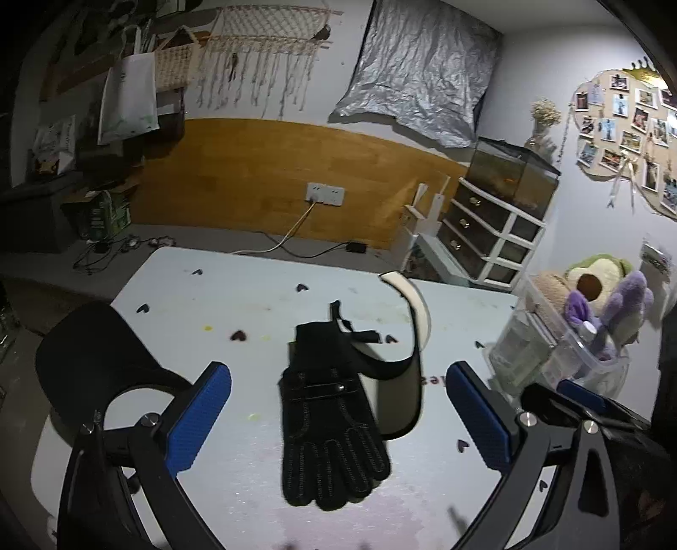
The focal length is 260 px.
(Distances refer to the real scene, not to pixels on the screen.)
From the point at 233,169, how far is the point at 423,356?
1.06 m

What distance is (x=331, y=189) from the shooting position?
3.641 ft

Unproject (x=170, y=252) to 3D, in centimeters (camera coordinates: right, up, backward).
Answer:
(-43.9, 10.1, -58.1)

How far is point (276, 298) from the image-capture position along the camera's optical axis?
1.746 feet

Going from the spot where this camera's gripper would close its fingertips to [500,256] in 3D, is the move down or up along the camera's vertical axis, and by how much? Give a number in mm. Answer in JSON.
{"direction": "up", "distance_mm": 148}

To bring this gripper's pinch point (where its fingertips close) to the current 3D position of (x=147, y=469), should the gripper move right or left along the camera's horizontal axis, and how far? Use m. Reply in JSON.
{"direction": "left", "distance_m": 0.053}

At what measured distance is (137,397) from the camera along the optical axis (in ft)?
0.91

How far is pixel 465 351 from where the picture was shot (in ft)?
1.68

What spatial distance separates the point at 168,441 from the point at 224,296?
47.6 cm

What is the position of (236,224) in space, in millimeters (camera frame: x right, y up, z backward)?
(-480, 317, -1156)

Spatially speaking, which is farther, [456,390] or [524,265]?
[524,265]

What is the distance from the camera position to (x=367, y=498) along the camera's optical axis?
0.25m

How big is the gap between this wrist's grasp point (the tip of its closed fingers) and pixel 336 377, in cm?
24.0

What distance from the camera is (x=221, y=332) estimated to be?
426 mm

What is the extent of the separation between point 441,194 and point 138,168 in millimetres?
1423

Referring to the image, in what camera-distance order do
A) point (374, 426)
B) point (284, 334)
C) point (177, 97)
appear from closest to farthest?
point (374, 426), point (284, 334), point (177, 97)

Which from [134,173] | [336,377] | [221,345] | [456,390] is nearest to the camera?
[456,390]

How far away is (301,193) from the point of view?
43.70 inches

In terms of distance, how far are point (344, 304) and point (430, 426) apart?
1.021 ft

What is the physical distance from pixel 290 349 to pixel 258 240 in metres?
0.81

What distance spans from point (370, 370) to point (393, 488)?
7.38 inches

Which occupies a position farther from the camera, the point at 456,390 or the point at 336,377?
the point at 336,377

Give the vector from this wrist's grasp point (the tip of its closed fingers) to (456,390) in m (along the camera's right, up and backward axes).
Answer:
(0.052, -0.008, 0.033)

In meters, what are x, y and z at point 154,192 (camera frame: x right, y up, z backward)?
(-0.907, 0.489, -0.993)

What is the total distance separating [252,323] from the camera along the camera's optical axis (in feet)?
1.51

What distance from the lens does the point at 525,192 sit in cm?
60.9
